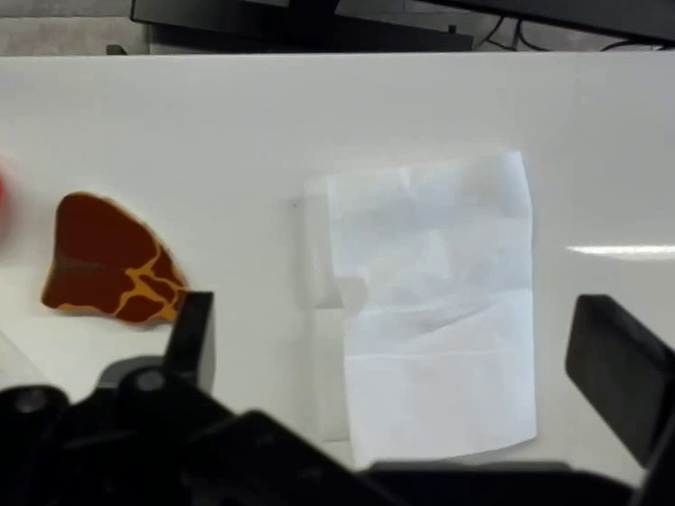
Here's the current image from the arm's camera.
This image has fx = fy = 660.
To pass between the white tissue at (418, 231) and the brown toy steak without going around either, which side of the white tissue should the fingers skim past, right or left?
left

Gust hitting the brown toy steak on its centre-facing side: would it move right or left in the photo?
left

